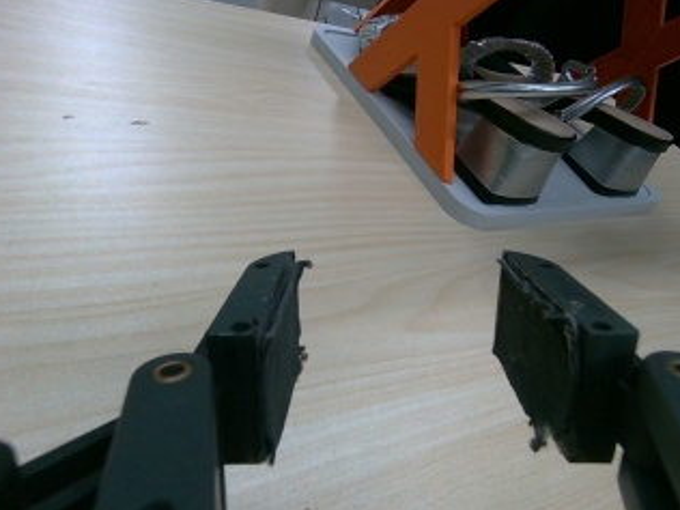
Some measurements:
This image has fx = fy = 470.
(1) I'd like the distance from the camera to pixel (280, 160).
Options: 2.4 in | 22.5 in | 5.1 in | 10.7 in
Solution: 10.7 in
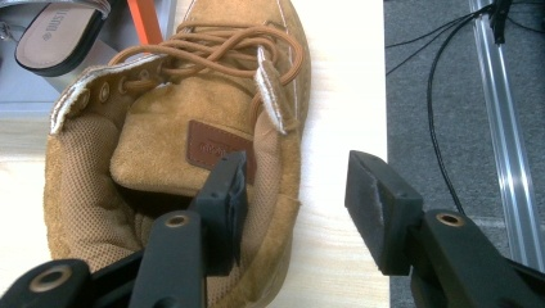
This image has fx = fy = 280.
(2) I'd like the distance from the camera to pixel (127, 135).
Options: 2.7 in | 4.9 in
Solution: 4.9 in
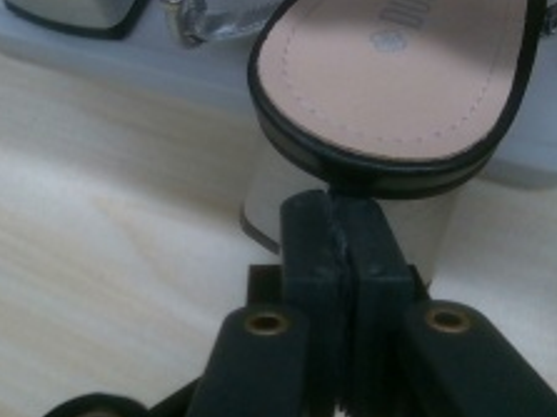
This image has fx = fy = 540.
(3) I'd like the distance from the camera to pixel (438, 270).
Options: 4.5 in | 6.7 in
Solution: 6.7 in
